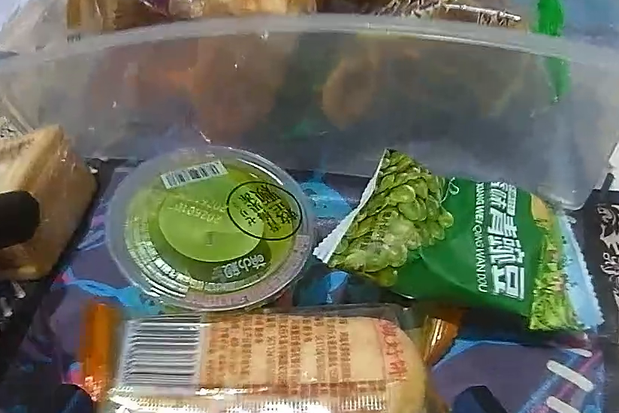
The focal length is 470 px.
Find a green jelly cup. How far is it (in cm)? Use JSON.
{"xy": [210, 229], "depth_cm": 12.3}
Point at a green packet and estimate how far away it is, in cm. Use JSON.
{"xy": [427, 236], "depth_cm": 11.4}
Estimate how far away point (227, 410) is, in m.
0.101
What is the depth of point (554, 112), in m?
0.106
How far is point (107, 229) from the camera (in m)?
0.123
